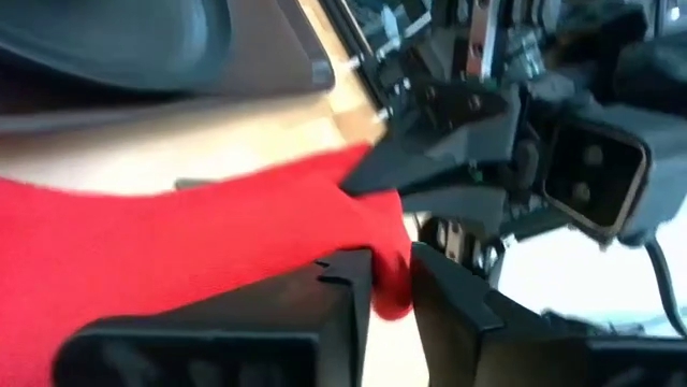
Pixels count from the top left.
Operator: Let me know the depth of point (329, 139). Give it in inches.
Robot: 18.2 inches
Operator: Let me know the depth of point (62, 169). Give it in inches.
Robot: 6.9 inches
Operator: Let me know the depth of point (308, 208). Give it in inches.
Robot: 4.7 inches
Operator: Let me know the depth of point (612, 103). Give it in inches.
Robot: 7.7 inches
